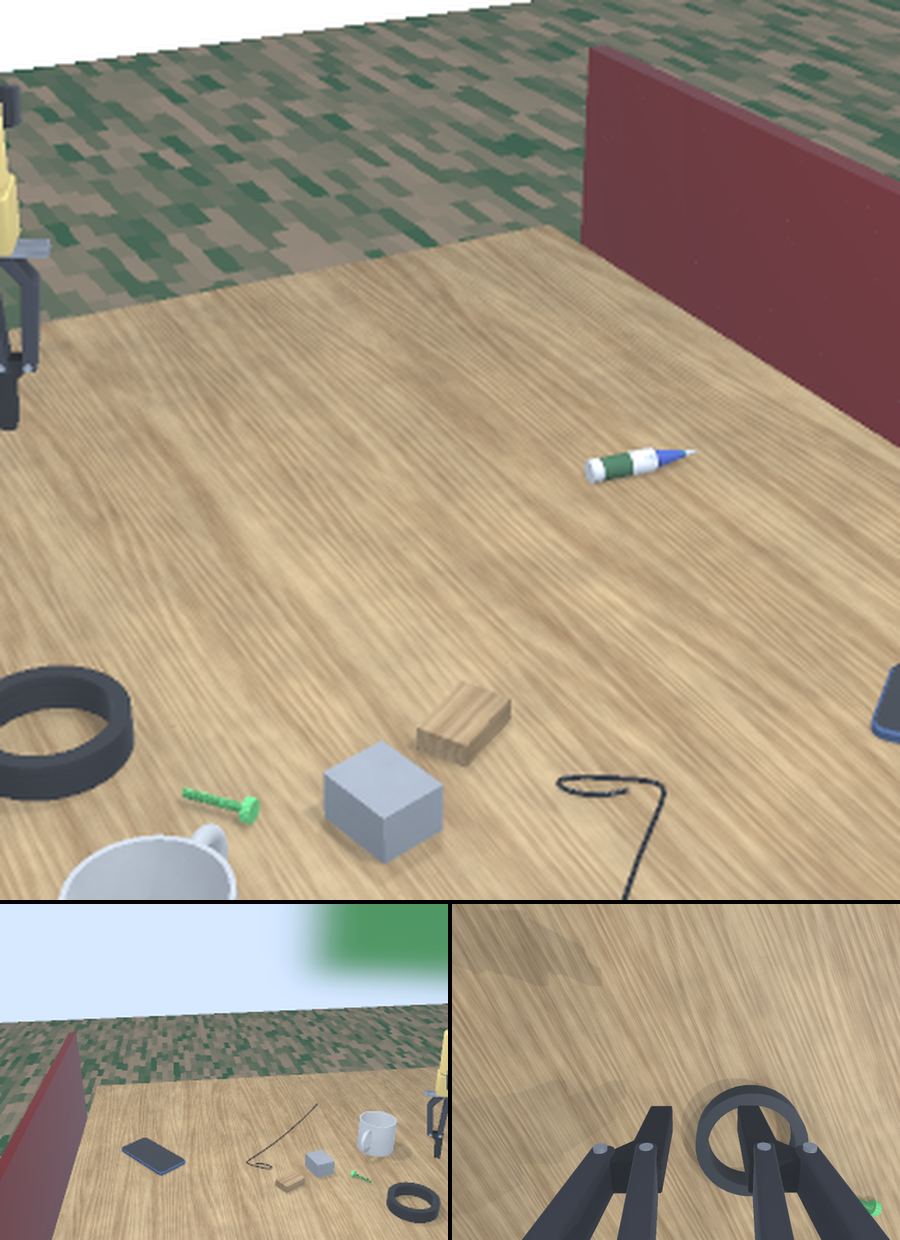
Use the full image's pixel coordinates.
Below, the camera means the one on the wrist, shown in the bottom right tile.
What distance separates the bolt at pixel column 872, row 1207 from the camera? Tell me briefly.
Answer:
13.6 in from the camera.
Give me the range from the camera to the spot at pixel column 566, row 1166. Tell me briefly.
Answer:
About 14.7 in.
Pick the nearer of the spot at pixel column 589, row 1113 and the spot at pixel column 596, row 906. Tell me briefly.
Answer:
Closer: the spot at pixel column 596, row 906
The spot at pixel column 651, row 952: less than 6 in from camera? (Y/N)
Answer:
N.
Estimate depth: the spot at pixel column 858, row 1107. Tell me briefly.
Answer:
That's 13.0 in.
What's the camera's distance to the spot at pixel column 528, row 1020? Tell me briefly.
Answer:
It's about 13.4 in away.
